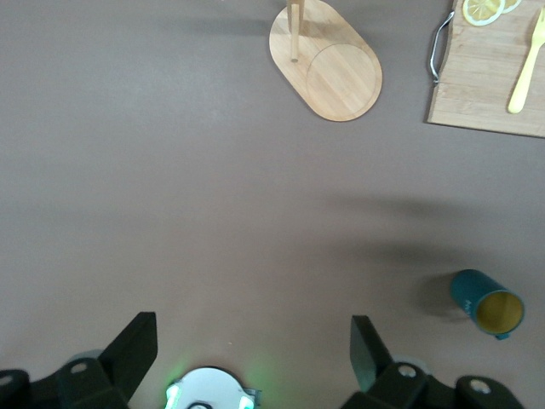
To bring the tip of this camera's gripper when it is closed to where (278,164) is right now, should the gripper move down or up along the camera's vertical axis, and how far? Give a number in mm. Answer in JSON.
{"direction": "up", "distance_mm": 142}

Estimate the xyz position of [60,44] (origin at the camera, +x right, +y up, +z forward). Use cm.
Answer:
(-38.2, 29.1, 58.4)

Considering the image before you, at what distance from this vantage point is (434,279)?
2.092 feet

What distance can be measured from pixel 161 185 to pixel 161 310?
0.867ft

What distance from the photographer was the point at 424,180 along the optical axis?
59.8cm

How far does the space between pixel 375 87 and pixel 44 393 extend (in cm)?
58.2

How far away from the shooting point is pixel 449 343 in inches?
26.18

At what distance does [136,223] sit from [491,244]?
0.68m

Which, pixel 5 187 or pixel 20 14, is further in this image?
pixel 5 187

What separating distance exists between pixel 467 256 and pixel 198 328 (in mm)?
554

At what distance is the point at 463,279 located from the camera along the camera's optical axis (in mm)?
610

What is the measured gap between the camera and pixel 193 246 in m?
0.65

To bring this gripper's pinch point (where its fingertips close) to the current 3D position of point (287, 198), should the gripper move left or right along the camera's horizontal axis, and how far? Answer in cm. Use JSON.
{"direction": "right", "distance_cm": 3.3}

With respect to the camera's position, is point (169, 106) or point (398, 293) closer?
point (169, 106)

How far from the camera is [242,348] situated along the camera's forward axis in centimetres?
69.4

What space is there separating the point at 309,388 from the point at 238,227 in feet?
1.26

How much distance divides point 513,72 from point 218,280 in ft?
2.09

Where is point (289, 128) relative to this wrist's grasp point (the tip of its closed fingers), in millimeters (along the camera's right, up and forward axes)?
(37, 205, 428)

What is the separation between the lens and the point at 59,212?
65.2 centimetres

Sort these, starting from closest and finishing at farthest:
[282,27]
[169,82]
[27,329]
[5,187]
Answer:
[282,27], [169,82], [5,187], [27,329]

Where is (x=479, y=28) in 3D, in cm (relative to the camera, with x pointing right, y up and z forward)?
(32.9, 28.9, 52.6)

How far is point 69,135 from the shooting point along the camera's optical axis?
2.026ft

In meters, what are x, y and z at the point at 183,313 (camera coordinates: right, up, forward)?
(-0.191, -0.220, 0.685)

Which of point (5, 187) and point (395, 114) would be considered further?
point (5, 187)

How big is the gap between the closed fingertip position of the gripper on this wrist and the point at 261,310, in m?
0.53

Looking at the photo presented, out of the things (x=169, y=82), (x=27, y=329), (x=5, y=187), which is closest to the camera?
(x=169, y=82)

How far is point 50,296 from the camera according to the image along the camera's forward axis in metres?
0.69
